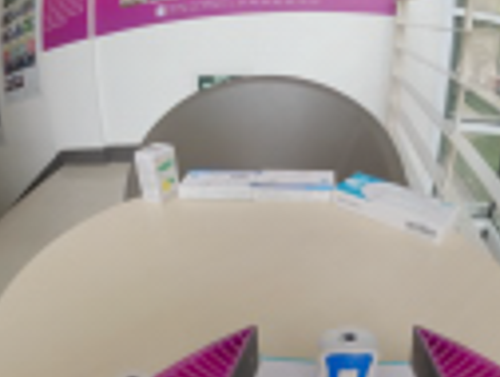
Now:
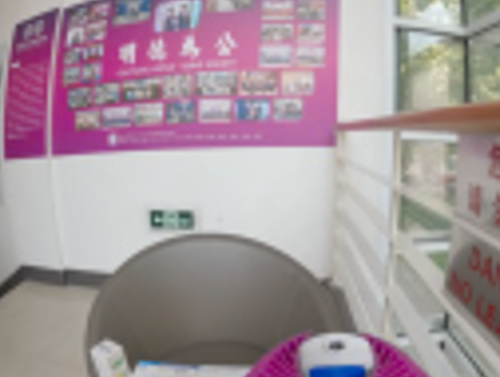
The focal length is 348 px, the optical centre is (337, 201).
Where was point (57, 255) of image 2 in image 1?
[99, 134]
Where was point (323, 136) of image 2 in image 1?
[382, 4]
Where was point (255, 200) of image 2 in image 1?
[310, 64]
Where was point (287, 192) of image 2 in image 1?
[343, 57]
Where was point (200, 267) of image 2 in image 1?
[256, 109]
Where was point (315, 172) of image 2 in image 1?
[373, 39]
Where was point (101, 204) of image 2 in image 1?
[146, 76]
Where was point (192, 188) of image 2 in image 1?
[245, 52]
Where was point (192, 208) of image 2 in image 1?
[244, 72]
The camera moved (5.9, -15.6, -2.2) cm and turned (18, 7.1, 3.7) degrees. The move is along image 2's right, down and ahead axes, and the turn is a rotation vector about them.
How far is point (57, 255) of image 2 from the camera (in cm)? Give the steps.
Same point in image 1: (99, 134)
Lens distortion: too large to triangulate
Estimated depth ≈ 207.7 cm
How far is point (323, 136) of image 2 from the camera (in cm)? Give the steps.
Same point in image 1: (382, 4)
Lens distortion: too large to triangulate
Estimated depth ≈ 220.9 cm
